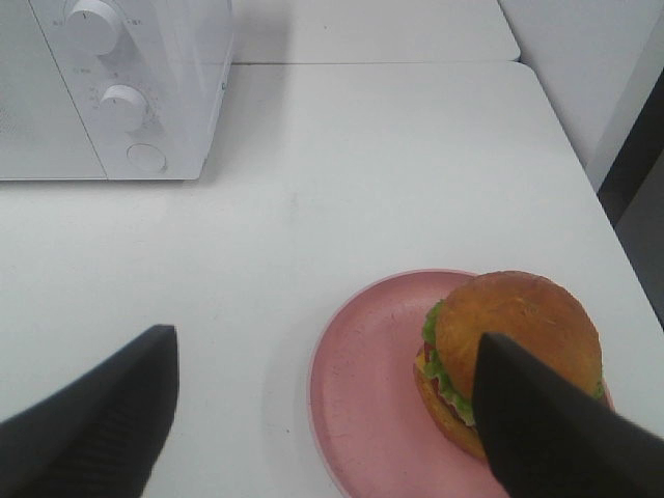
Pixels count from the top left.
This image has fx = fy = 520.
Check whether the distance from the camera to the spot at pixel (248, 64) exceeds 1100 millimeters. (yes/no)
no
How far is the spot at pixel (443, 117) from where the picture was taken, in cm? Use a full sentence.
The spot at pixel (443, 117) appears at a camera distance of 60.8 centimeters.
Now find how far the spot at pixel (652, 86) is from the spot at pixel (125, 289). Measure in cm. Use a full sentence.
In the real scene, the spot at pixel (125, 289) and the spot at pixel (652, 86) are separated by 51.4 centimeters, point to point.
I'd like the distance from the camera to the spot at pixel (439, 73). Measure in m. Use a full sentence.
From where the picture was taken, the spot at pixel (439, 73) is about 0.669 meters away.
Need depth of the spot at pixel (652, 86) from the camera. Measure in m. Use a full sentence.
The z-distance from the camera to the spot at pixel (652, 86) is 0.487 meters.
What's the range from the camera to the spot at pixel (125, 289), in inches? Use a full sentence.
The range from the camera to the spot at pixel (125, 289) is 17.9 inches.
